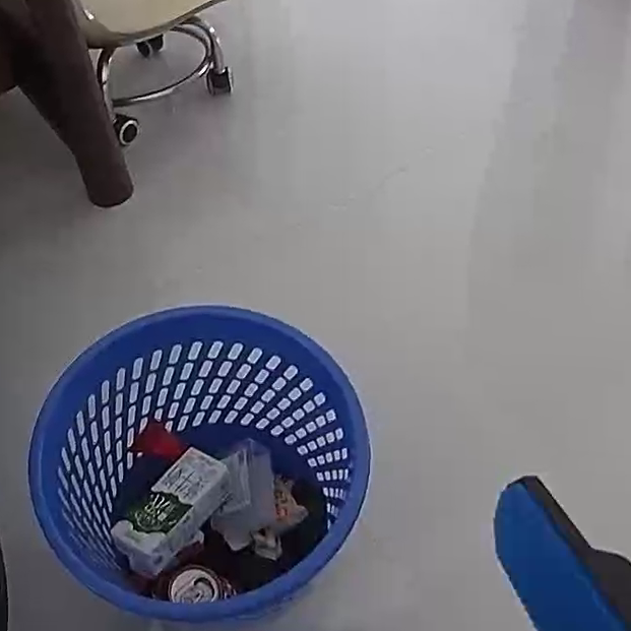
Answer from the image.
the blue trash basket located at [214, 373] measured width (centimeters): 25.2
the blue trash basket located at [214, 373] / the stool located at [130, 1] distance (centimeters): 74.0
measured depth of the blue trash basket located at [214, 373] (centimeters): 57.5
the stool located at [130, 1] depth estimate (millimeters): 974
